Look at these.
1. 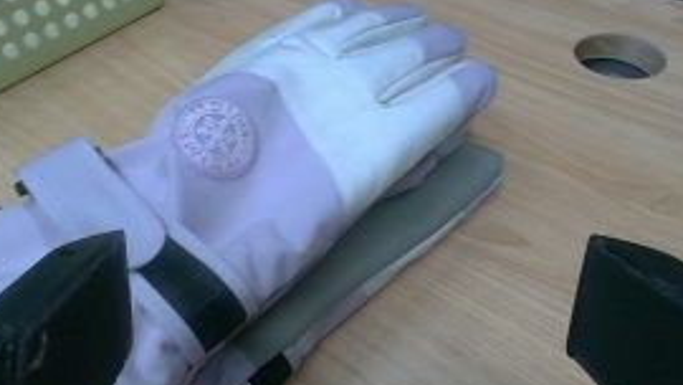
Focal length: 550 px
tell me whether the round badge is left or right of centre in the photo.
left

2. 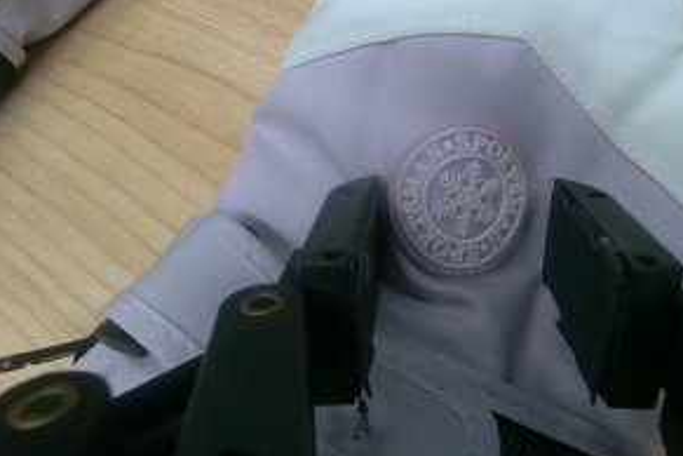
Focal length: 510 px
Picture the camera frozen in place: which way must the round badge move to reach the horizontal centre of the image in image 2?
left

